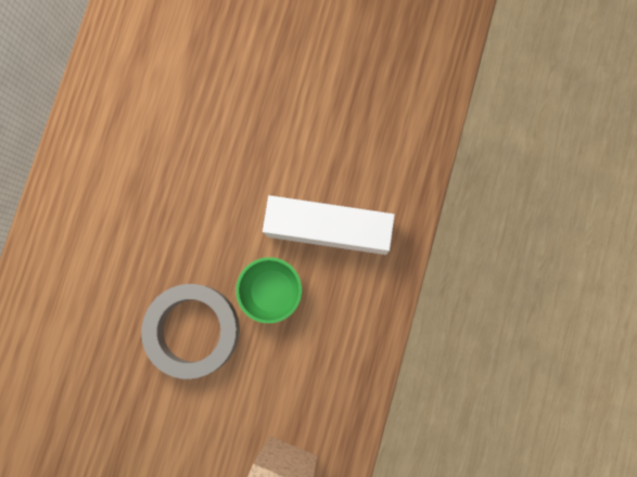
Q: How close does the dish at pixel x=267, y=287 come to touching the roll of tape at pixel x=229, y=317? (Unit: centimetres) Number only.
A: 1.2
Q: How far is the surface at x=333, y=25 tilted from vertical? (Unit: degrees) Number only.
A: 90
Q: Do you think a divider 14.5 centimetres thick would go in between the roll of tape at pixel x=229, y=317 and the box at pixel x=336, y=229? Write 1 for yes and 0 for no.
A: 0
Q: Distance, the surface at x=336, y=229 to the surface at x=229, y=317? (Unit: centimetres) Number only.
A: 16.5
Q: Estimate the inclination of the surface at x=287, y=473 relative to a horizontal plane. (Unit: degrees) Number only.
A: 89
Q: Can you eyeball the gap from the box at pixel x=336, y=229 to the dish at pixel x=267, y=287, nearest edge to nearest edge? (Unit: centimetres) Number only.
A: 2.7
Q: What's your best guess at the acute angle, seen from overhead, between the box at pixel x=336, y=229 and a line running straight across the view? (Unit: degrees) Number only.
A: 9
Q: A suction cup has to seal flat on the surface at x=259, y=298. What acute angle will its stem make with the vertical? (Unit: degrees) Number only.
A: 2
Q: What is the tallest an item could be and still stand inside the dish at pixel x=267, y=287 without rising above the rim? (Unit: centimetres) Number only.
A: 2.7
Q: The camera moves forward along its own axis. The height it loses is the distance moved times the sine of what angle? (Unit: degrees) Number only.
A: 81
